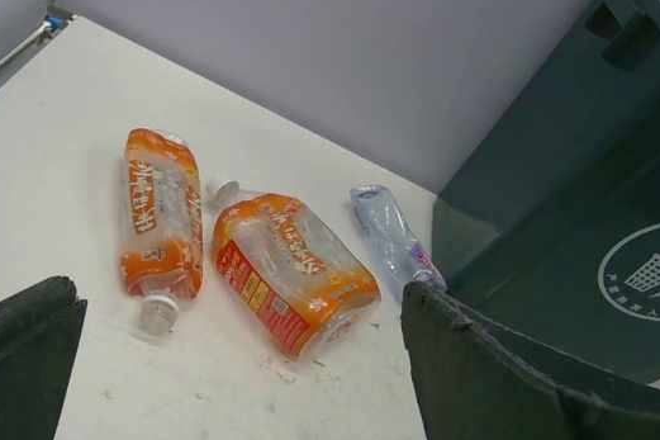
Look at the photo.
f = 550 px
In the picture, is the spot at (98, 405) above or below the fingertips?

The spot at (98, 405) appears below the fingertips in the picture.

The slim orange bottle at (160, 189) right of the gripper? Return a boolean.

False

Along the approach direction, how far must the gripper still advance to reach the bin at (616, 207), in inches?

The gripper's remaining advance to be level with the bin at (616, 207) is 8.9 inches.

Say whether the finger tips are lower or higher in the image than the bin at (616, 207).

The finger tips are lower in the image.

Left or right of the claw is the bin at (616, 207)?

To line up with the bin at (616, 207), the gripper must shift right.

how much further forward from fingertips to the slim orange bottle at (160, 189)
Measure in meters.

The gripper's remaining advance to be level with the slim orange bottle at (160, 189) is 0.258 meters.

